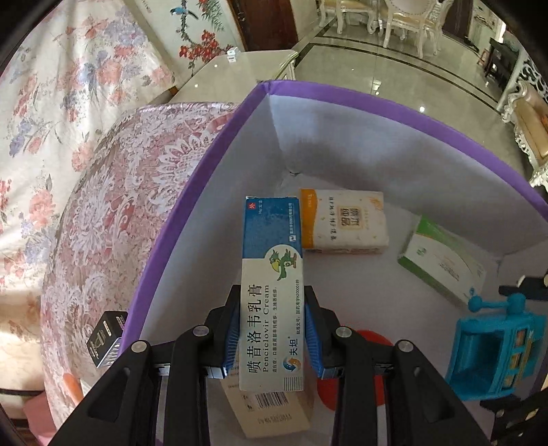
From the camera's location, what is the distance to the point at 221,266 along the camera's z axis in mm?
156

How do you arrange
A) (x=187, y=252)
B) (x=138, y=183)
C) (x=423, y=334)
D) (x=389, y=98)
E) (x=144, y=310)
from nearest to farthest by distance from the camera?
1. (x=144, y=310)
2. (x=187, y=252)
3. (x=423, y=334)
4. (x=138, y=183)
5. (x=389, y=98)

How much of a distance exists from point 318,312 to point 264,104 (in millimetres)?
132

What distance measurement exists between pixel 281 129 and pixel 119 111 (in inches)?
29.54

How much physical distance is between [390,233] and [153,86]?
924mm

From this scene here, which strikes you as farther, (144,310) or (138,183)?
(138,183)

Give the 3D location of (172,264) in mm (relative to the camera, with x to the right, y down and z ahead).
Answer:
(-52, 14, 103)

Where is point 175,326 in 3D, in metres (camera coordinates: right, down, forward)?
(-0.062, 0.058, 0.120)

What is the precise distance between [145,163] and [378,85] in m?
1.667

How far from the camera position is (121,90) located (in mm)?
470

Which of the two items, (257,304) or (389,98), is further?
(389,98)

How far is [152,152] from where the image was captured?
0.928 ft

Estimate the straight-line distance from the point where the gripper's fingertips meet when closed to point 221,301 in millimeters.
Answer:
65

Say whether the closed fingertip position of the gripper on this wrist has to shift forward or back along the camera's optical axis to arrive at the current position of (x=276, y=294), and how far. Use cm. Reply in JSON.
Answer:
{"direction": "back", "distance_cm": 2.6}

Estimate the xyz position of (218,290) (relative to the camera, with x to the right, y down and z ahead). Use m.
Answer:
(-0.042, 0.042, 0.164)

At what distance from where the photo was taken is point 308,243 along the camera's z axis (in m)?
0.161

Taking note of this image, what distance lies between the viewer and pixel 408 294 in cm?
15.6

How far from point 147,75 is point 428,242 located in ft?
3.138

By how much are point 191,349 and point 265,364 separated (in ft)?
0.147

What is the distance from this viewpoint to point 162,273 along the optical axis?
0.318ft

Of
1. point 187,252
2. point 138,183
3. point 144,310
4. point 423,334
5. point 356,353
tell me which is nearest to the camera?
point 356,353

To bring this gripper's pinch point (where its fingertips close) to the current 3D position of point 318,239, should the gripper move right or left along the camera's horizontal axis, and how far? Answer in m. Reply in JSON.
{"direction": "right", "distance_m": 0.036}

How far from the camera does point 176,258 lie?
104 mm

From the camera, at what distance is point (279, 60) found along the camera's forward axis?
2.151ft

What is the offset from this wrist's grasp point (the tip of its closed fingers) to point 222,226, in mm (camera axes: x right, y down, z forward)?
(-32, -42, 8)

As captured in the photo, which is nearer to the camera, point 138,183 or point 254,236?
point 254,236

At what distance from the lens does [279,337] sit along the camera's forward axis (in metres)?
0.098
